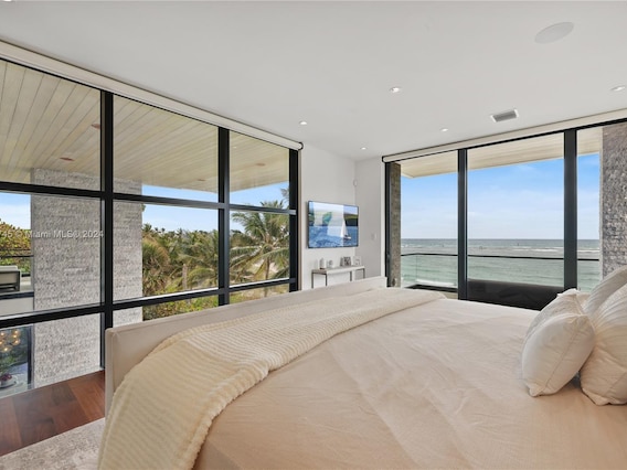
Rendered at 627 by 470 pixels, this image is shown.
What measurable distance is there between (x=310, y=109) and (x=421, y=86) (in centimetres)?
114

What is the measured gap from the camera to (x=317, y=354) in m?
1.45

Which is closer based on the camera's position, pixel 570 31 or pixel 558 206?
pixel 570 31

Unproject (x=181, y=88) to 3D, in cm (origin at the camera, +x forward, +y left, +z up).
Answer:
(290, 121, 134)

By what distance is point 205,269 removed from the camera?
3591 millimetres

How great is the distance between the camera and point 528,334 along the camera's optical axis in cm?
146

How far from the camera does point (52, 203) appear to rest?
8.49 feet

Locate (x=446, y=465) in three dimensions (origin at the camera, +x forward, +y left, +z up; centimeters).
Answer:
(77, -33, -56)

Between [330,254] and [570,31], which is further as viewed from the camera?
[330,254]

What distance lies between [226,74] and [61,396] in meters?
2.87

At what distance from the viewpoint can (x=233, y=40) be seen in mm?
2180

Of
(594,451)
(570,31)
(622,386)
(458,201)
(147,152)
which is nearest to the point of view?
(594,451)

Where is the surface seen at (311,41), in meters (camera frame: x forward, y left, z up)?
(2.18, 0.01, 1.34)

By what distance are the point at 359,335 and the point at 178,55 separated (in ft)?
7.70

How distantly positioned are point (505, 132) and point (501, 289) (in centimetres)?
202

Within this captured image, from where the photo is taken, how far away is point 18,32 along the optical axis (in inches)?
82.7

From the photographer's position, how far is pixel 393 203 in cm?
538

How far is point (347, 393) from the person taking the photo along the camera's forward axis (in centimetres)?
110

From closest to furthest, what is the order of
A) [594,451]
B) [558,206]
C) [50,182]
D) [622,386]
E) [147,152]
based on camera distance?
1. [594,451]
2. [622,386]
3. [50,182]
4. [147,152]
5. [558,206]

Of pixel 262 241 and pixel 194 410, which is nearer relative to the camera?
pixel 194 410

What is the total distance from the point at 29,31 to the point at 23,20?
118 mm

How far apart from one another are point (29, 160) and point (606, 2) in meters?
4.03

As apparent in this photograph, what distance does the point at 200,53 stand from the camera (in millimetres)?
2334
